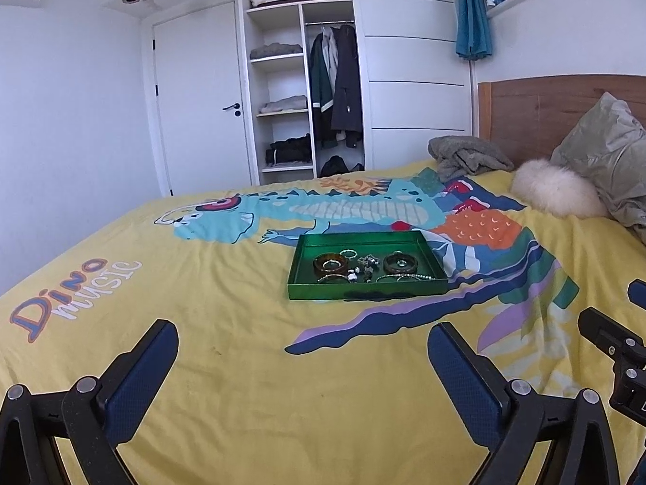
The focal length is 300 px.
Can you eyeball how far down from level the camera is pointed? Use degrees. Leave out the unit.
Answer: 26
